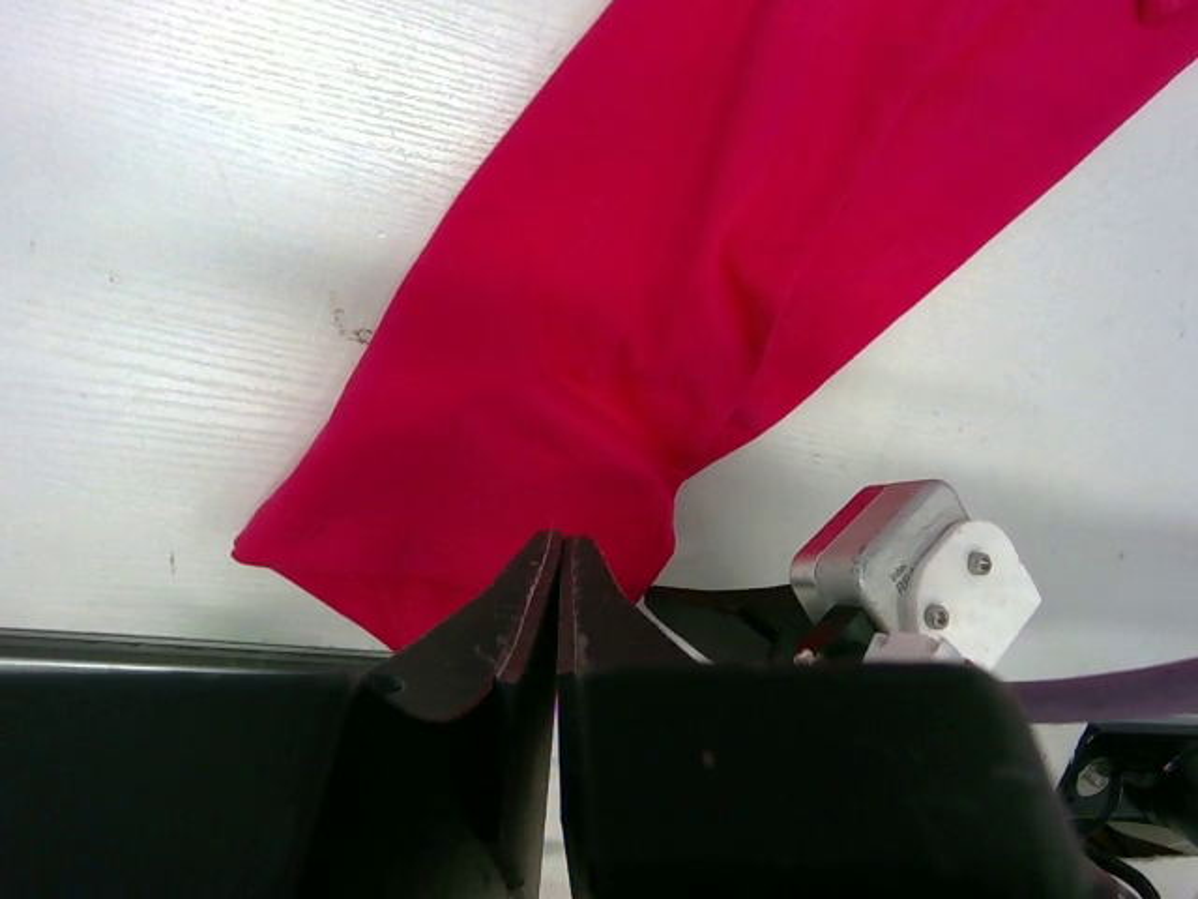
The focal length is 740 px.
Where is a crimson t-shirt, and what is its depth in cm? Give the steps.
Pixel: (637, 319)
Opposite edges: (537, 94), (818, 385)
Apparent size = sqrt((818 - 537)^2 + (385 - 94)^2) = 405 px
Actual size ≈ 16.9 cm
Distance from the camera = focal length * actual size / apparent size = 740 * 16.9 / 405 = 30.9 cm
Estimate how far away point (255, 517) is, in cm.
27.2
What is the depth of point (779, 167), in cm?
28.9
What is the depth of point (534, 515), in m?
0.310
